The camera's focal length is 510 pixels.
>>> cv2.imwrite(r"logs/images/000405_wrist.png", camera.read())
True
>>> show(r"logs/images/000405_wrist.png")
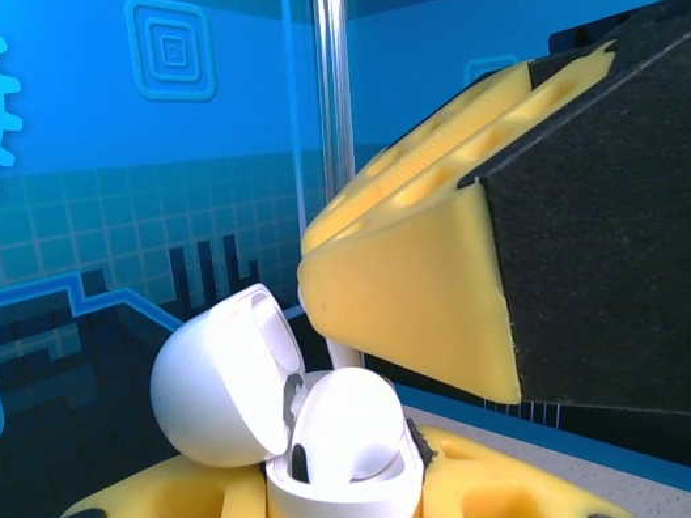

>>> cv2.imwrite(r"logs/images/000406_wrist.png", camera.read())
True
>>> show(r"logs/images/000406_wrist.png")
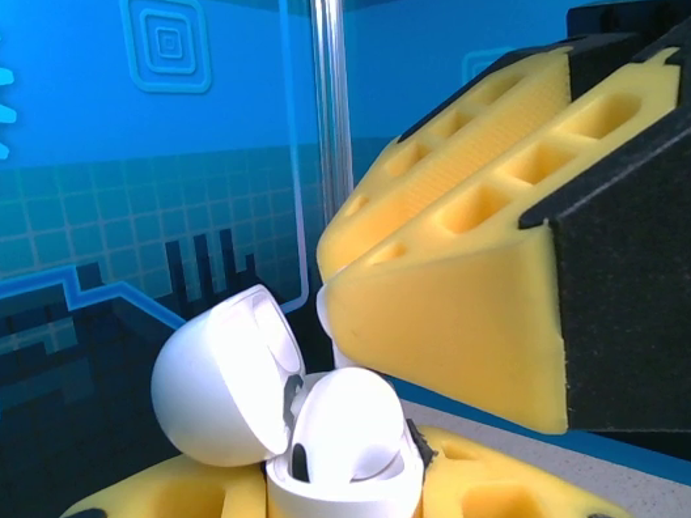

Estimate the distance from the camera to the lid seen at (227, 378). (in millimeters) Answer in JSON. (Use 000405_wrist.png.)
{"value_mm": 70}
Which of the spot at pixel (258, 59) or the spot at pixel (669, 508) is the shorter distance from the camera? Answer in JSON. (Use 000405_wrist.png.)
{"value": "spot at pixel (669, 508)"}
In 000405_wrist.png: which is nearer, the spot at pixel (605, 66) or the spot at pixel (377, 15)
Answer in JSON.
{"value": "spot at pixel (605, 66)"}
